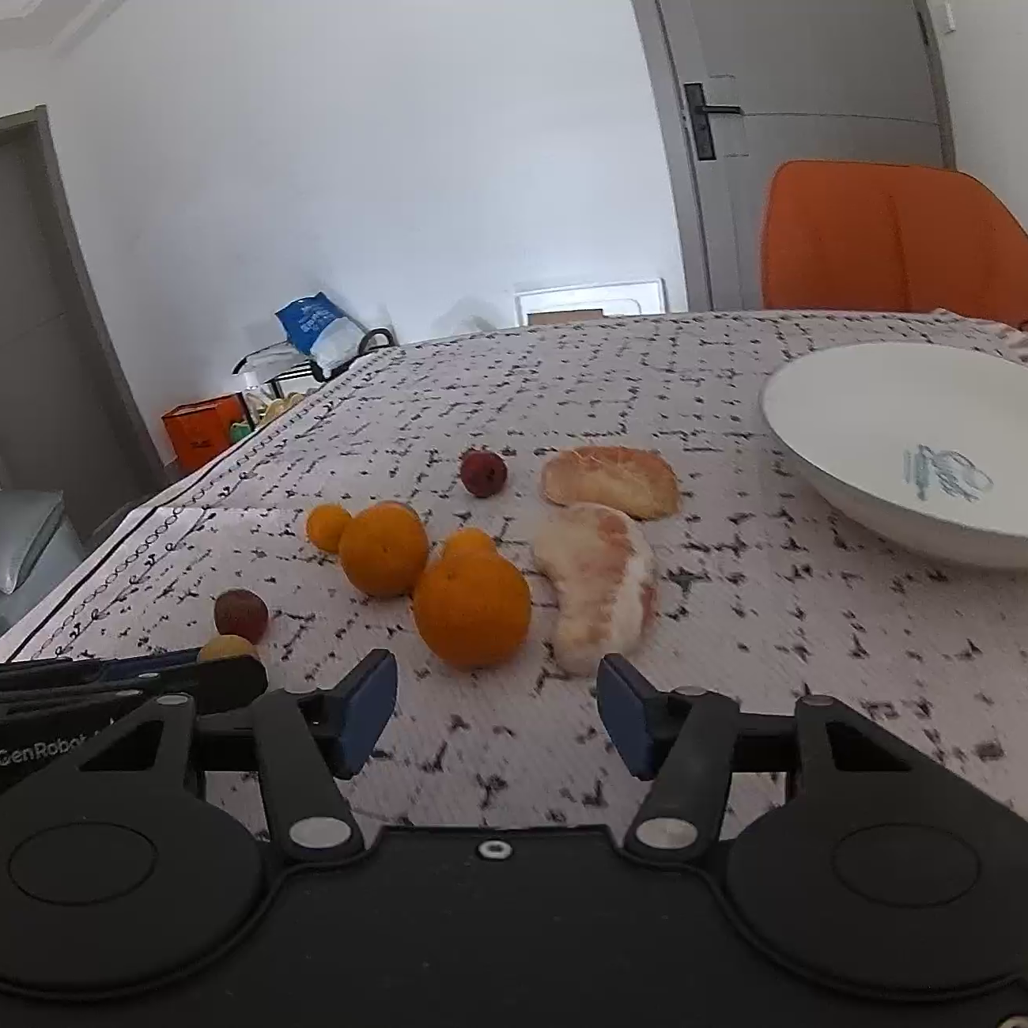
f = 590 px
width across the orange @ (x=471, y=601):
4.1cm.
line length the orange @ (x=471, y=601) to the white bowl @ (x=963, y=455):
26.4cm.
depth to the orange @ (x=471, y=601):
19.5cm.
